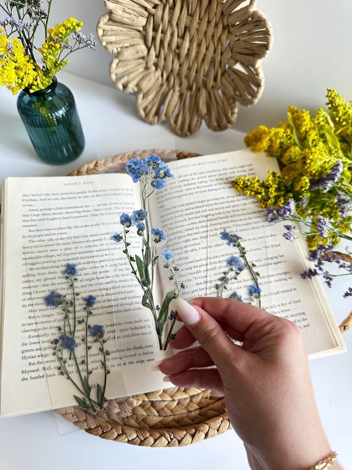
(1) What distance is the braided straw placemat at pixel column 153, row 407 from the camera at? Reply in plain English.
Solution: I'd say 35.3cm.
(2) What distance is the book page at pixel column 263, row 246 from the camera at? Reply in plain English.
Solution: I'd say 39.7cm.
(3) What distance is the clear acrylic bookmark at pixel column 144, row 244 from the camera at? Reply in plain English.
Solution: I'd say 35.8cm.
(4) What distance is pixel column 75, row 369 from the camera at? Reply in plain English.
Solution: I'd say 34.8cm.
